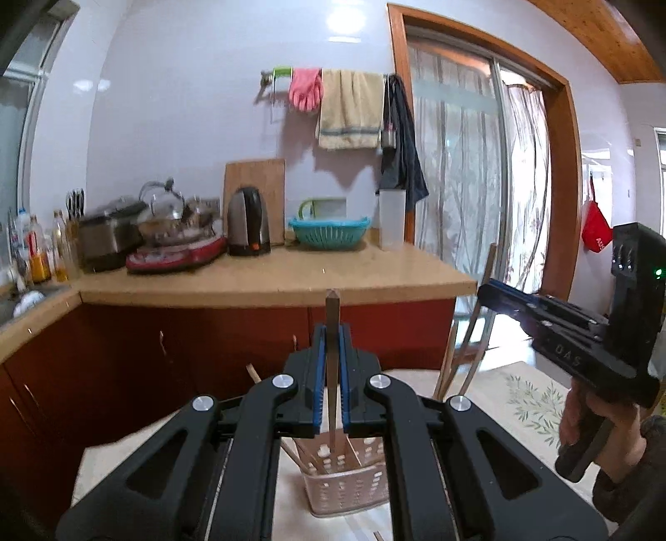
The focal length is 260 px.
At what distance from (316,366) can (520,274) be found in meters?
2.036

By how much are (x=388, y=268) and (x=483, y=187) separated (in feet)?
3.650

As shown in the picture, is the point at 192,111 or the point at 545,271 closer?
the point at 192,111

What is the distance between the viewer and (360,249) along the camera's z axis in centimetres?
89.3

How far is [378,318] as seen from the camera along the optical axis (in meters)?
0.582

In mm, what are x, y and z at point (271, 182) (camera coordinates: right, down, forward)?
(-245, -349, 970)

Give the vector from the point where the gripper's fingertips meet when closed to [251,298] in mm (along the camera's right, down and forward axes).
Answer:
(-171, 28, 394)

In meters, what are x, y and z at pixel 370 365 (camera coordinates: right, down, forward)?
(0.014, 0.036, 0.090)

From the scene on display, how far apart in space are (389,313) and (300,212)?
0.496m

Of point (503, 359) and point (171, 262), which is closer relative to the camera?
point (171, 262)

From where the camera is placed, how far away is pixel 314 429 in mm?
62

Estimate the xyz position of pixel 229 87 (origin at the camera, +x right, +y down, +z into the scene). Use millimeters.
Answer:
(-456, -809, 867)

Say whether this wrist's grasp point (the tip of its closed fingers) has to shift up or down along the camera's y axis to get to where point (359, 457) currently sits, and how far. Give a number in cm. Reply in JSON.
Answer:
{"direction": "down", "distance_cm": 20.8}

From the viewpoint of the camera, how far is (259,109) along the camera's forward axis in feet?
3.002

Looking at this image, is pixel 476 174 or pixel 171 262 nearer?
pixel 171 262

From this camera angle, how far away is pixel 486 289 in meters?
0.174

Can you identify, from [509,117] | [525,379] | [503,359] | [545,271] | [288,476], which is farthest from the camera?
[545,271]

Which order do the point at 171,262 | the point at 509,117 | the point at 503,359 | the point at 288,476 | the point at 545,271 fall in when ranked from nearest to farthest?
the point at 288,476 < the point at 171,262 < the point at 509,117 < the point at 503,359 < the point at 545,271

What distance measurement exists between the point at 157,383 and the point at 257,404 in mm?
788

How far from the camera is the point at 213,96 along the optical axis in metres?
0.869

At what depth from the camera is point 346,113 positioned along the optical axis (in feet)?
2.853

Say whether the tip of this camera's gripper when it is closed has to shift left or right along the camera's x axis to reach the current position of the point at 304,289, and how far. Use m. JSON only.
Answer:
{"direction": "left", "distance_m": 0.057}

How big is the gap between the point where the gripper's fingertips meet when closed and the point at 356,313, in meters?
0.450

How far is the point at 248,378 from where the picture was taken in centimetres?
60.0

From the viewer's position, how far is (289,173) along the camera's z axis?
100.5cm

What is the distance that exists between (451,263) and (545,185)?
108.3 centimetres

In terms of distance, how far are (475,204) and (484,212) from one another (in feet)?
0.255
